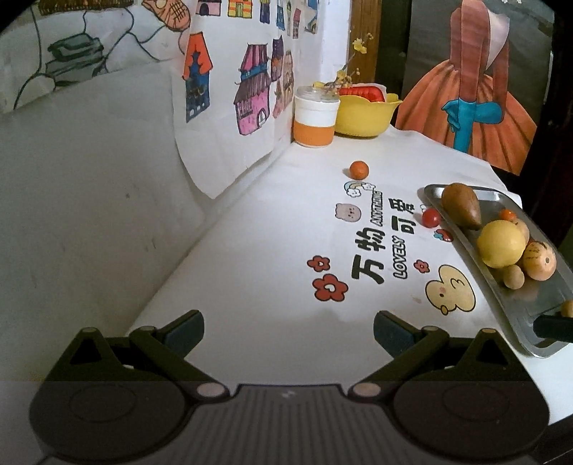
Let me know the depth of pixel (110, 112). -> Roughly 127 millimeters.
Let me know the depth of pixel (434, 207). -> Roughly 329 millimeters.
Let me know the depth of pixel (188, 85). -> Roughly 188 millimeters.
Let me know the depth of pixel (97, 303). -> Roughly 146 millimeters.
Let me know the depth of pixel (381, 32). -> Roughly 658 millimeters.
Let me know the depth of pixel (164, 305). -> Roughly 194 millimeters.
